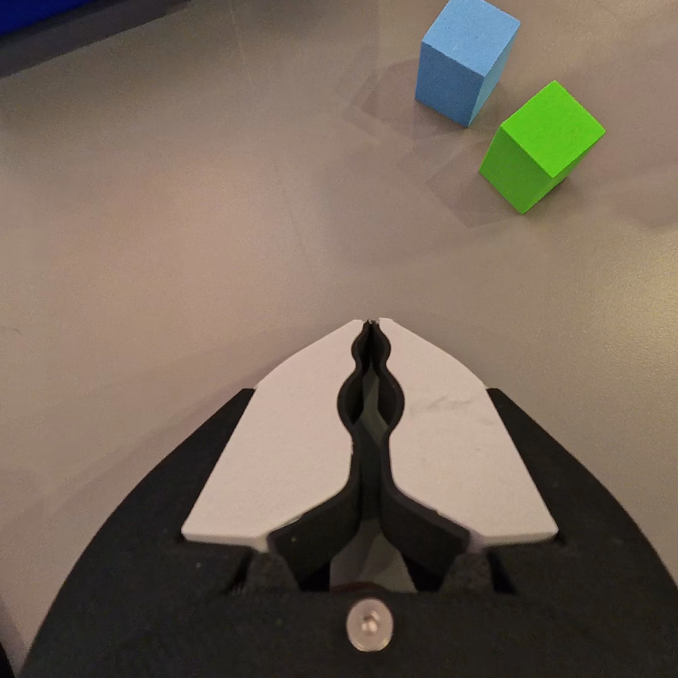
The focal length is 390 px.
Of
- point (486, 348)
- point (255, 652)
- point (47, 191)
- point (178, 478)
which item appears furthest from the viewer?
point (47, 191)

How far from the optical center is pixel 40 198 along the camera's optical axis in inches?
6.51

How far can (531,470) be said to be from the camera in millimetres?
70

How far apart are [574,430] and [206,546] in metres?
0.13

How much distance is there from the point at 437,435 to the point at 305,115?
14.1cm

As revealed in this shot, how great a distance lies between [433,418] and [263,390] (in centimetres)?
4.1

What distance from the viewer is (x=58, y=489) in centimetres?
14.6

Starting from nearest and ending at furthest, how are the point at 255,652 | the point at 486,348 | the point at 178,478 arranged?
the point at 255,652 < the point at 178,478 < the point at 486,348

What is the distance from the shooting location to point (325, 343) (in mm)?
112

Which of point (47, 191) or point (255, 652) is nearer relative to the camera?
point (255, 652)

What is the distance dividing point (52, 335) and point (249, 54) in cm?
13.6

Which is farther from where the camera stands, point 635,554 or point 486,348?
point 486,348

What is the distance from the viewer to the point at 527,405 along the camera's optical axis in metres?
0.14

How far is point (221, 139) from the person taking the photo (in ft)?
0.53

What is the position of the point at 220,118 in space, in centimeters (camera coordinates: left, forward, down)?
(4.6, 16.4, -8.7)

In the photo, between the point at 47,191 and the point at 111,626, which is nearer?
the point at 111,626

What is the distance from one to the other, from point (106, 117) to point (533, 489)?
7.87 inches

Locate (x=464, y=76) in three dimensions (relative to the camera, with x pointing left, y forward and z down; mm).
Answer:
(-44, 135, -90)

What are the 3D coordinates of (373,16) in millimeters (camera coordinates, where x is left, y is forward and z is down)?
(-16, 166, -133)

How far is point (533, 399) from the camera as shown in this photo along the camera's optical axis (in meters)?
0.14

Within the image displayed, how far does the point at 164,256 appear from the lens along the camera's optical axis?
0.16 meters

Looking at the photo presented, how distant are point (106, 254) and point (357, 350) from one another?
111 millimetres

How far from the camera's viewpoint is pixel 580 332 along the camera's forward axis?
0.452 feet
